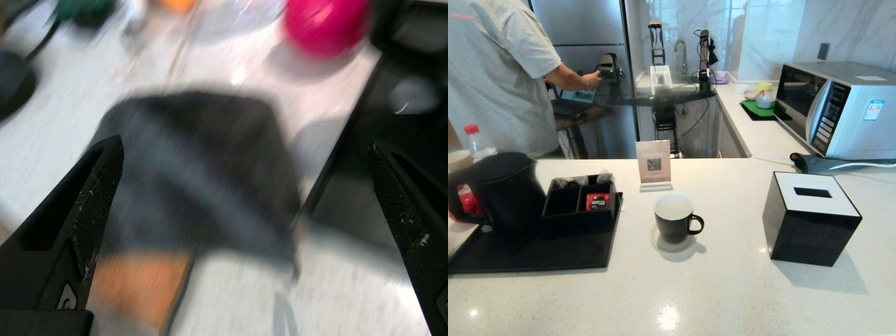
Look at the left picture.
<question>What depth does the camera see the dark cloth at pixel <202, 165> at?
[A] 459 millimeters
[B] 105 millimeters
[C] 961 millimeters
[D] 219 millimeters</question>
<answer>[D] 219 millimeters</answer>
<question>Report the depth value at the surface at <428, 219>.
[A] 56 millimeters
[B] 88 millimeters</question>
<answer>[B] 88 millimeters</answer>
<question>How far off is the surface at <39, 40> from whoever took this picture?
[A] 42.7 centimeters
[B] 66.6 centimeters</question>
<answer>[A] 42.7 centimeters</answer>
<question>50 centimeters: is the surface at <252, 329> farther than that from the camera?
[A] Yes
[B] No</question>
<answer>[B] No</answer>
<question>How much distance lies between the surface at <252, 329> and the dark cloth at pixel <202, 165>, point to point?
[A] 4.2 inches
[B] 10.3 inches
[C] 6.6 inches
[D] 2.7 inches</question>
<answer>[A] 4.2 inches</answer>
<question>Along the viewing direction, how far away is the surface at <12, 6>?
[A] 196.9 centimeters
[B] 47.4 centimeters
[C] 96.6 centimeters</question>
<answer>[B] 47.4 centimeters</answer>
